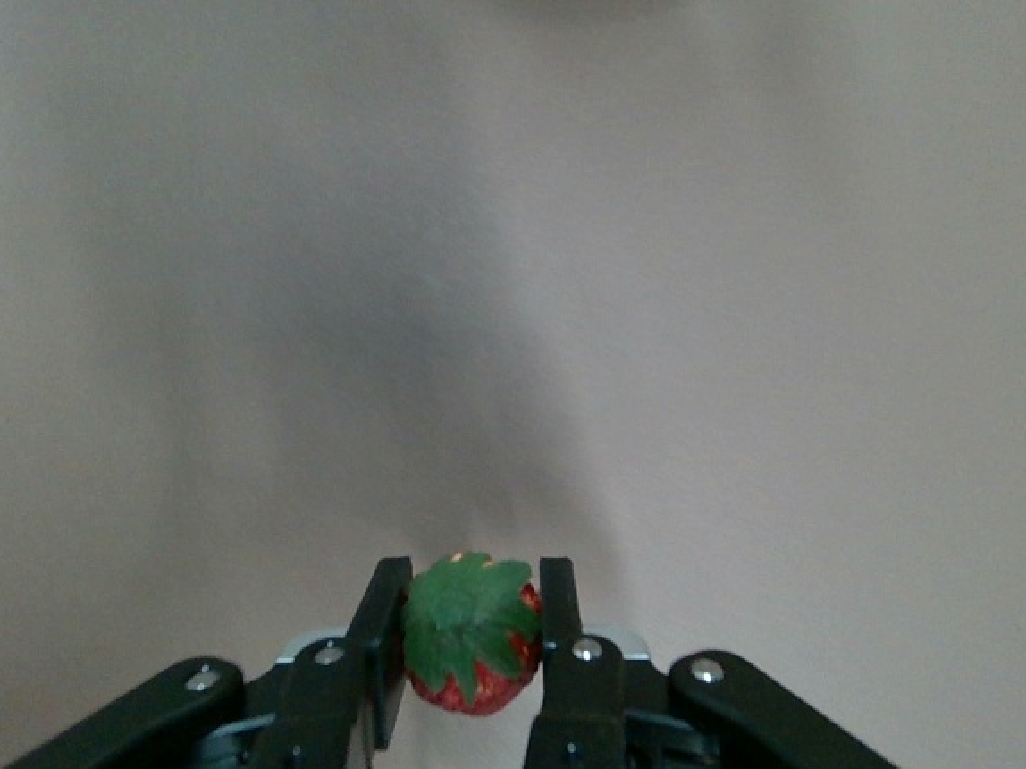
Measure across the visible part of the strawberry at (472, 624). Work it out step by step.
Actual size ≈ 3.1 cm
Opposite edges: (472, 553), (472, 714)
Apparent size = 714 - 553 = 161 px
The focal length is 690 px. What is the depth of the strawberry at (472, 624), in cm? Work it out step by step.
Distance from the camera = focal length × actual size / apparent size = 690 × 3.1 / 161 = 13.3 cm
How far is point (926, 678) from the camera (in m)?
0.197
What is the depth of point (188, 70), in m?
0.230
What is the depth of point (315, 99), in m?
0.230
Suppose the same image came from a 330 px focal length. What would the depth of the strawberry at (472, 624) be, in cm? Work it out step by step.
Distance from the camera = focal length × actual size / apparent size = 330 × 3.1 / 161 = 6.4 cm
